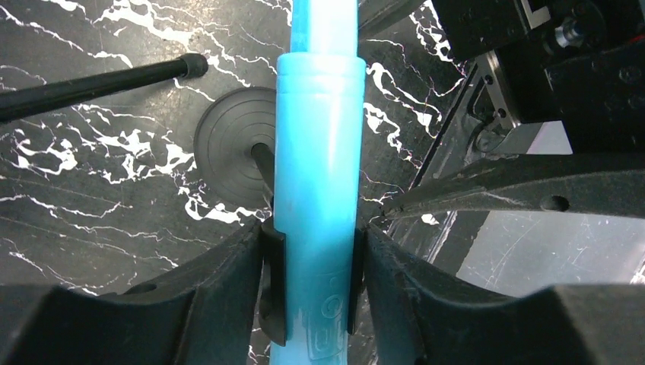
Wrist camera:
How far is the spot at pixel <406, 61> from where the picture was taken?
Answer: Its depth is about 340mm.
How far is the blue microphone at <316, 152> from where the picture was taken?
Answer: It's about 110mm away.
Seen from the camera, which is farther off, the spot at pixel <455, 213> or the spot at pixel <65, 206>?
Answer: I'd go with the spot at pixel <455, 213>.
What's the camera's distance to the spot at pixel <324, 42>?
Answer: 106mm, roughly.
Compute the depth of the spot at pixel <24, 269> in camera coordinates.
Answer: Around 276mm.
